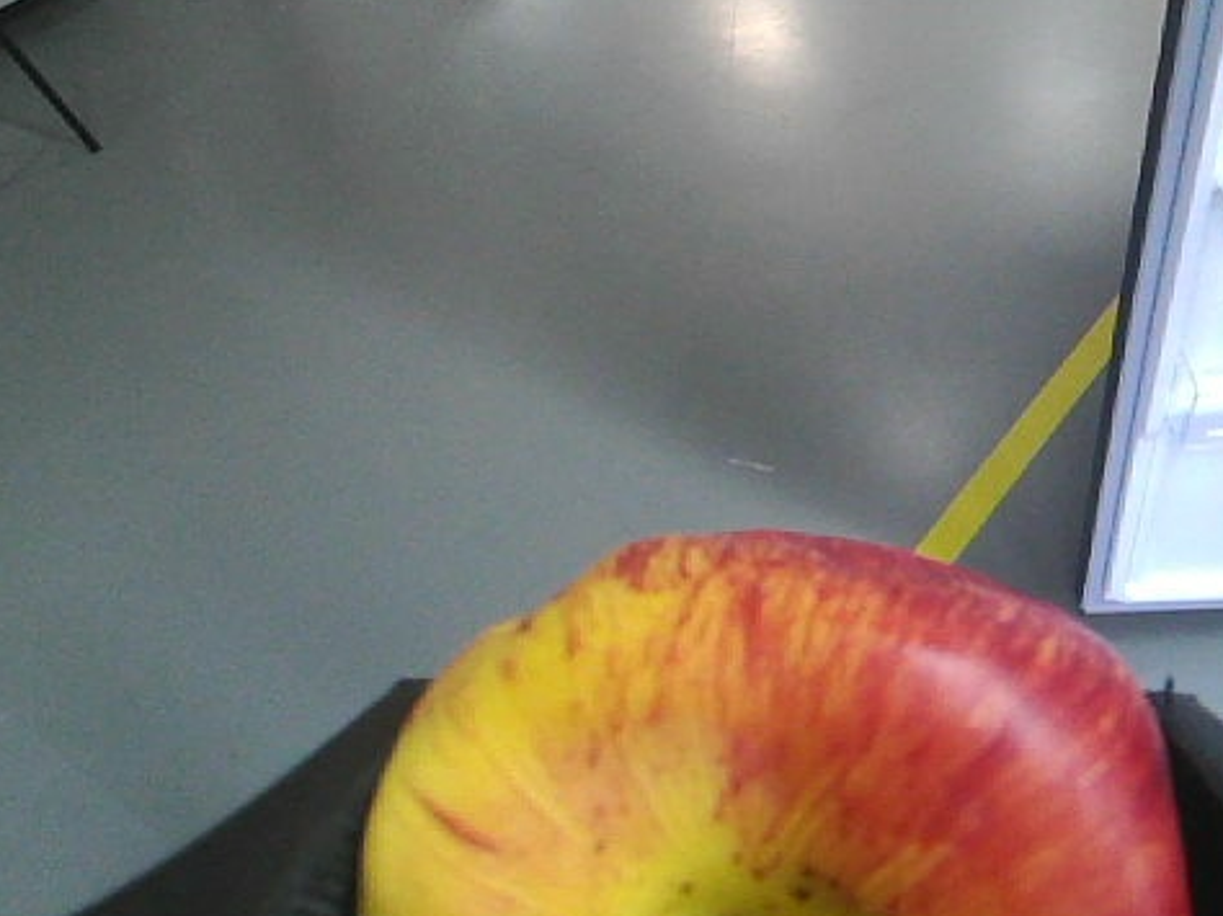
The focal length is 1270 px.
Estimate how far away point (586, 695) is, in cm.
9.4
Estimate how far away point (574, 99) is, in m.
2.57
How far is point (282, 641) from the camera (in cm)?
165.5
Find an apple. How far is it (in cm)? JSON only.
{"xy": [783, 839], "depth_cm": 9.2}
